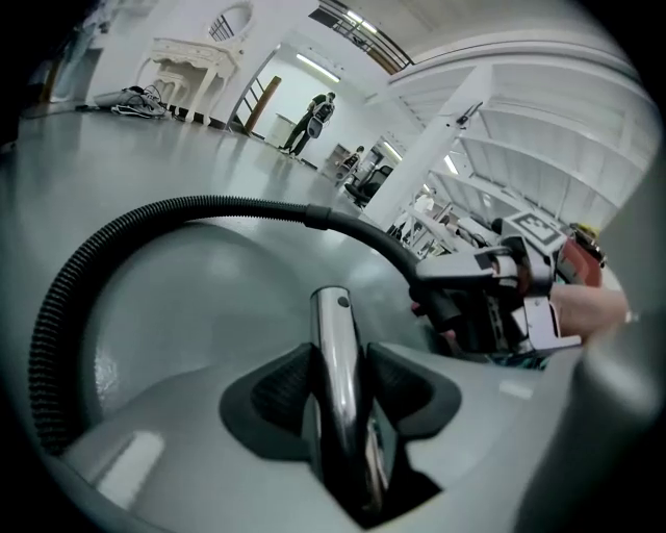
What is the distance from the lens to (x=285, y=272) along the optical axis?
245 mm

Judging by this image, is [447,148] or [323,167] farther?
[323,167]

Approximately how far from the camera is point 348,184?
7.453 ft

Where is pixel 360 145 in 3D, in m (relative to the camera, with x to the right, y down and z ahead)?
(0.697, -3.594, 3.977)

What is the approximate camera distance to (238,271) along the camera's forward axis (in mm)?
191

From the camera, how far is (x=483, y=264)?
11.3 centimetres

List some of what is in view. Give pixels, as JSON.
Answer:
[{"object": "hose", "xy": [156, 225]}, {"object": "wand", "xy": [336, 343]}]

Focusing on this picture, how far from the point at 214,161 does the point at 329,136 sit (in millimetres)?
4462

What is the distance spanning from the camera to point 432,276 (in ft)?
0.450

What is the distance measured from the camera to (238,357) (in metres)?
0.119

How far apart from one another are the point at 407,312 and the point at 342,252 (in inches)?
9.51

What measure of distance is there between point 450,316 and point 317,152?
490.4 centimetres

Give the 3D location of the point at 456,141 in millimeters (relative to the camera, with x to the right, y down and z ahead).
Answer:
(1054, -1105, 963)

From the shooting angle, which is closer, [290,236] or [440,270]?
[440,270]

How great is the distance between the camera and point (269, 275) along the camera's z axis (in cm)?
21.9

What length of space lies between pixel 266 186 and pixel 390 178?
1238 millimetres

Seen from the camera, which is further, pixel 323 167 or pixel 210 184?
pixel 323 167

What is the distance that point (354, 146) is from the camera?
3947 mm
